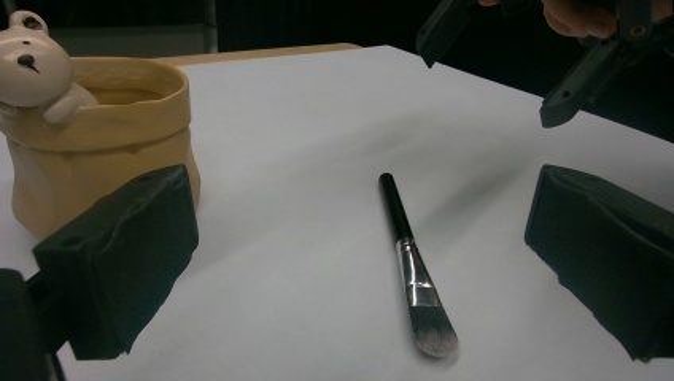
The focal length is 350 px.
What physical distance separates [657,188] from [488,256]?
259mm

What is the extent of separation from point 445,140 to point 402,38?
39.49 inches

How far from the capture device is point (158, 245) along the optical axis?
0.072 m

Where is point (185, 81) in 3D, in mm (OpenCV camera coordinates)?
(-76, -55, 172)

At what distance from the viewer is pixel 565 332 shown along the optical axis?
0.586 ft

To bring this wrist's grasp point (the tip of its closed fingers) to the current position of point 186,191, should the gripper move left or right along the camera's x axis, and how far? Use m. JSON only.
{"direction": "left", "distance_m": 0.046}

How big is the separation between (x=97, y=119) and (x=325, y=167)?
0.165m

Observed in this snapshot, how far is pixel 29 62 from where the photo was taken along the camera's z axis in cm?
11.7

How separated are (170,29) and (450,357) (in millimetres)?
1951

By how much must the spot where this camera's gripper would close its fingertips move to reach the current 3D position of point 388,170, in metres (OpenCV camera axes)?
(0.033, -0.019, 0.178)

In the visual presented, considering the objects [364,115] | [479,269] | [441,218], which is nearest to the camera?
[479,269]

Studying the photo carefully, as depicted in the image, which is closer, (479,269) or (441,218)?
(479,269)

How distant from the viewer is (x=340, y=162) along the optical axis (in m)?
0.288

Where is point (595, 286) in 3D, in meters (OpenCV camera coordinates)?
(0.050, 0.019, 0.067)

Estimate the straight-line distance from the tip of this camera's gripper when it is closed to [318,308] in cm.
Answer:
8.1

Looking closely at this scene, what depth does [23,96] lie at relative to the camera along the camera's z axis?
0.393 feet

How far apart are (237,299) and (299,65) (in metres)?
0.407

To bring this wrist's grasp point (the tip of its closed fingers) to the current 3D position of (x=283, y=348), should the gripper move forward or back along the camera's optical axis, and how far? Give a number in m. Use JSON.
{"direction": "forward", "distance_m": 0.036}

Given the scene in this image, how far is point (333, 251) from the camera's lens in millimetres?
201

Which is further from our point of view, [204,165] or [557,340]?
[204,165]

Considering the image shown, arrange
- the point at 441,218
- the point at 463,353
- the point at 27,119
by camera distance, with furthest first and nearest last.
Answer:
the point at 441,218 → the point at 463,353 → the point at 27,119

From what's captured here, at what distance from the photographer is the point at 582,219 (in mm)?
68

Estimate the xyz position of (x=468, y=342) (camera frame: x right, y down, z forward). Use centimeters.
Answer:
(6.3, 7.3, 16.5)

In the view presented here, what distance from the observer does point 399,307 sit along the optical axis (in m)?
0.176

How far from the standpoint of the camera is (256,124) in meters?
0.320

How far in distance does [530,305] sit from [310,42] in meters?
1.542

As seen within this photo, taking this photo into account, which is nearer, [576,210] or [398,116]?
[576,210]
